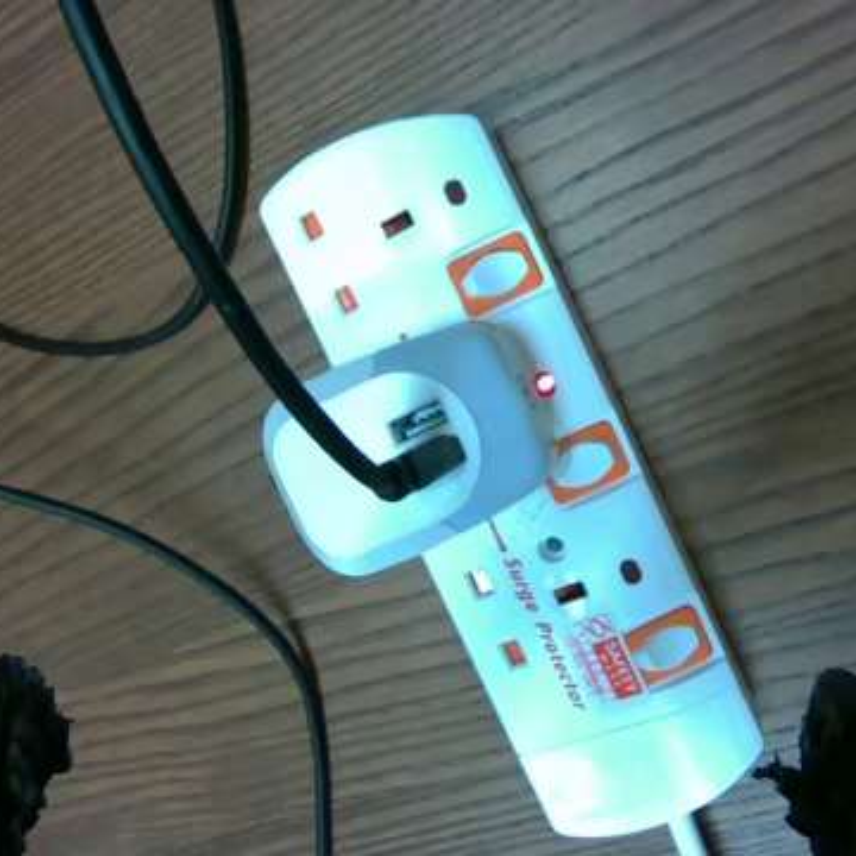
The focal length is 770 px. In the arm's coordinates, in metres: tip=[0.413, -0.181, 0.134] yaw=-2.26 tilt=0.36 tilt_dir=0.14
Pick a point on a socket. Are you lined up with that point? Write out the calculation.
Socket: pixel (617, 593)
Where the gripper would land: (549, 480)
Offset right in the picture: about 0.019 m
Offset up in the picture: about -0.030 m
Picture right, in the arm's axes = (cos(yaw), sin(yaw)) = (cos(-2.26), sin(-2.26)) = (-0.636, -0.772)
Picture up, in the arm's axes = (-sin(yaw), cos(yaw)) = (0.772, -0.636)
Move = offset right * picture right + offset up * picture up = 0.019 * (-0.636, -0.772) + (-0.030) * (0.772, -0.636) = (-0.035, 0.004) m
Target = tip + move = (0.413, -0.181) + (-0.035, 0.004) = (0.378, -0.177) m
Length of the move = sqrt((-0.035)^2 + 0.004^2) = 0.035 m
Lined up (within 0.02 m)? 0.035 >= 0.02, so no
